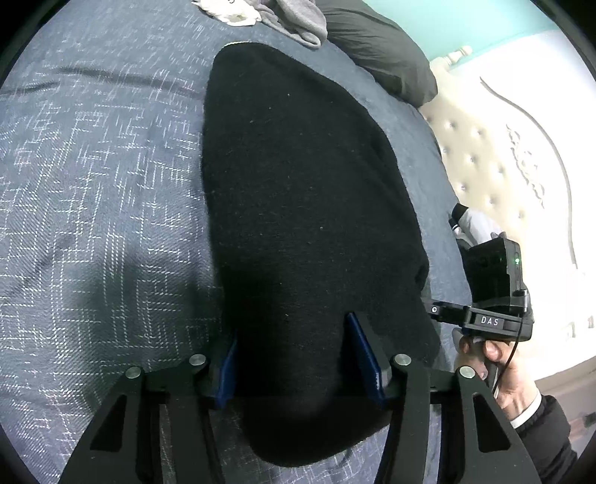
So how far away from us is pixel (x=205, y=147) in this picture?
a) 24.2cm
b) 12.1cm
b
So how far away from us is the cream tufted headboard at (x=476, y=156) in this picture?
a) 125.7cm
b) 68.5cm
b
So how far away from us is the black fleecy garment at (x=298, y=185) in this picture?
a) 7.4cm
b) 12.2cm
b
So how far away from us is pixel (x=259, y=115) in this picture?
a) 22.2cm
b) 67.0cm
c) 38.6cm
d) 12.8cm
d
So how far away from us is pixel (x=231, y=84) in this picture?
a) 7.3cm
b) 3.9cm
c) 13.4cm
c
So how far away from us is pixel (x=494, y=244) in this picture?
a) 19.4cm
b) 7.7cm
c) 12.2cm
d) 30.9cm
a
